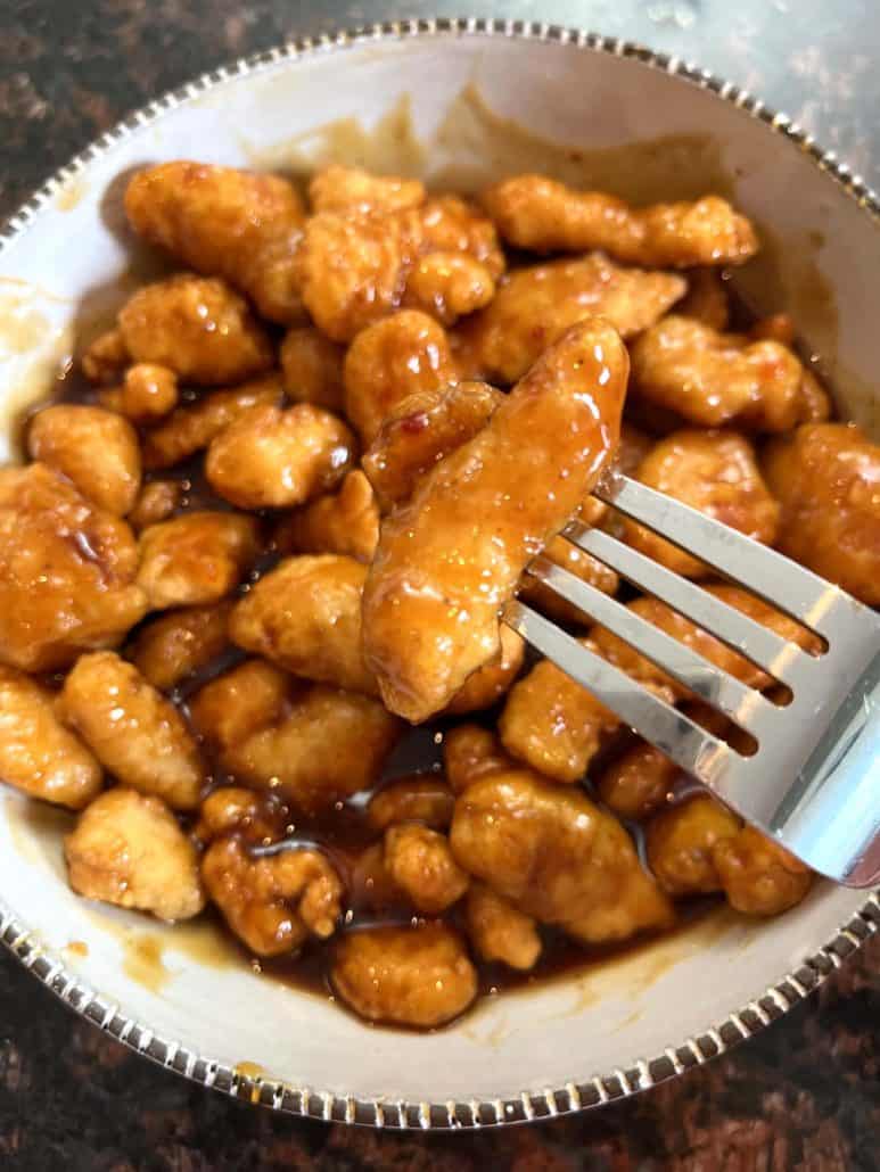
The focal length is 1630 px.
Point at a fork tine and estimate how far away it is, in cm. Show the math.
Pixel: (725, 551)
Endpoints: (603, 483), (829, 608)
Size in the image = sqrt((829 - 603)^2 + (608 - 483)^2) = 258 px
True size: about 3.7 cm
Depth = focal length * true size / size in the image = 1630 * 3.7 / 258 = 23.4 cm
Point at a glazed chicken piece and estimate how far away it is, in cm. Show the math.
Pixel: (487, 521)
Endpoints: (381, 694), (610, 328)
Size in the image = sqrt((610 - 381)^2 + (694 - 328)^2) = 432 px
True size: about 6.2 cm
Depth = focal length * true size / size in the image = 1630 * 6.2 / 432 = 23.4 cm
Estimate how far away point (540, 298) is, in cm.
30.6
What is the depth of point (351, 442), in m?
0.305
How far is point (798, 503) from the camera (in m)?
0.289
